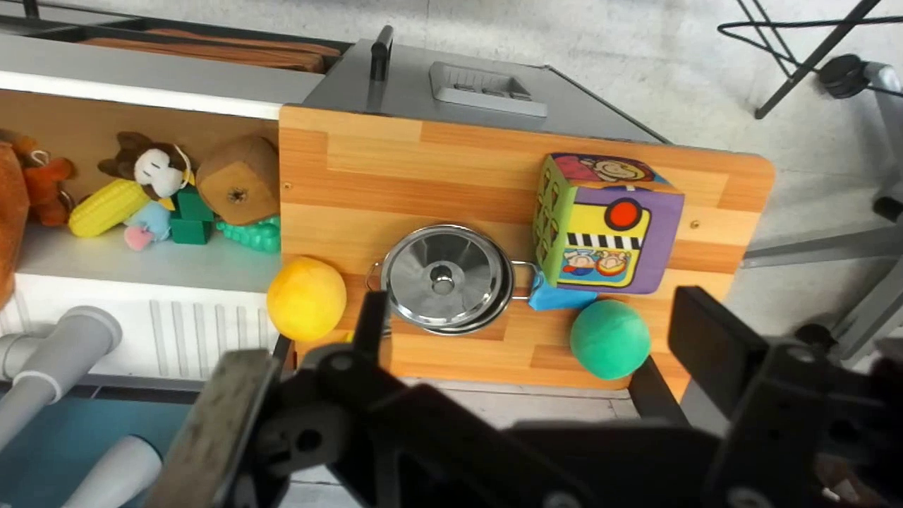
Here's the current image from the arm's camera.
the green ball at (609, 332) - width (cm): 6.3
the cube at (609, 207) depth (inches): 13.8
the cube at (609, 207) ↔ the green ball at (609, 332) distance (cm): 12.3
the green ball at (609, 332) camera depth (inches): 16.6
